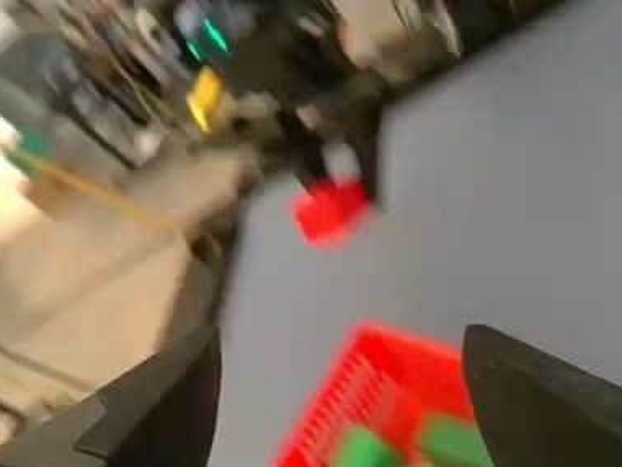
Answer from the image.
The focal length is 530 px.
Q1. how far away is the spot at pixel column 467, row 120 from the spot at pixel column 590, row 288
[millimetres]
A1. 241 mm

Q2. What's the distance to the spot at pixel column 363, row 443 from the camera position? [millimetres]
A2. 319 mm

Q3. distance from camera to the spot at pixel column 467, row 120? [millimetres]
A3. 519 mm

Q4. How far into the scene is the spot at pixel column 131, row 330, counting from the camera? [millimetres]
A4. 2801 mm

